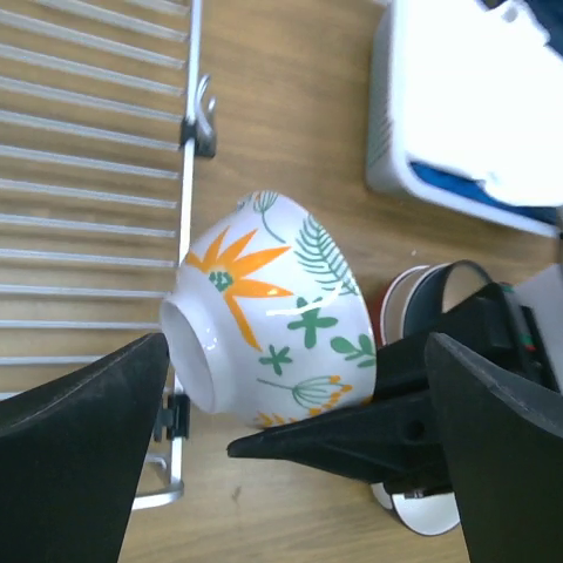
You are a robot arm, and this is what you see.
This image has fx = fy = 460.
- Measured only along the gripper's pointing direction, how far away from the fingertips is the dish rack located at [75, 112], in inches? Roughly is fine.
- 11 inches.
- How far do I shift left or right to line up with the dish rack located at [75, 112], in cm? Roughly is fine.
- Left by 19 centimetres.
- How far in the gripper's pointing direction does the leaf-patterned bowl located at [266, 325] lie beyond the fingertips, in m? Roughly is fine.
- 0.02 metres.
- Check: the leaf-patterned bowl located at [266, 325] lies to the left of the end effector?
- Yes.
